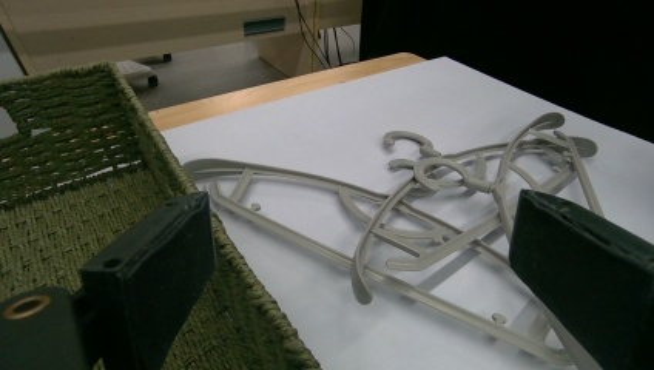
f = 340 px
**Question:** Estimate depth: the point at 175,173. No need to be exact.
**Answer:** 19 centimetres

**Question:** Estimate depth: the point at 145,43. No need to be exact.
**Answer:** 124 centimetres

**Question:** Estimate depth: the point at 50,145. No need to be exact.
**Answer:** 31 centimetres

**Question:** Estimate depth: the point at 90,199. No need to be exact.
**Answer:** 32 centimetres

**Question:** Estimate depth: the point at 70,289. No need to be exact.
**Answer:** 25 centimetres

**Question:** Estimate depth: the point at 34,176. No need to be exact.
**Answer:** 31 centimetres

